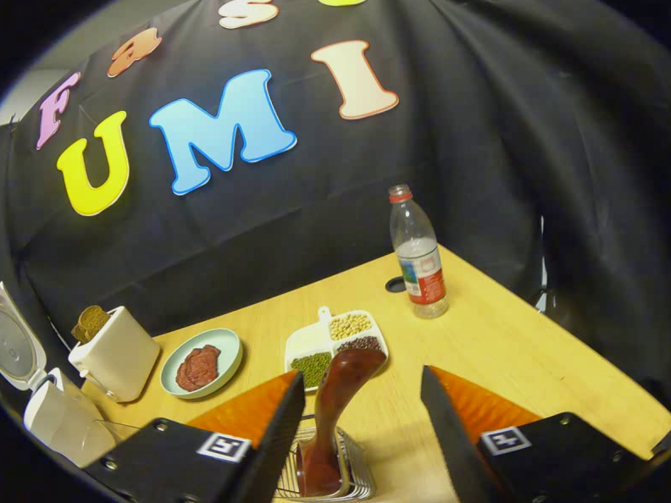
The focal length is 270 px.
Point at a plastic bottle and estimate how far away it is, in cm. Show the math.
Position in the image: (417, 254)
Endpoints: (398, 256), (438, 245)
Size in the image = √((438 - 398)² + (256 - 245)²) = 41 px
Physical size ≈ 5.7 cm
Distance from the camera = focal length · physical size / size in the image = 270 · 5.7 / 41 = 37.5 cm
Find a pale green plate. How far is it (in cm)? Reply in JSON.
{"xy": [230, 348], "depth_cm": 45.5}
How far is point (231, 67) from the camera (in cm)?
52.4
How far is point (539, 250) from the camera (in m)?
0.650
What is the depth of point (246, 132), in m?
0.605
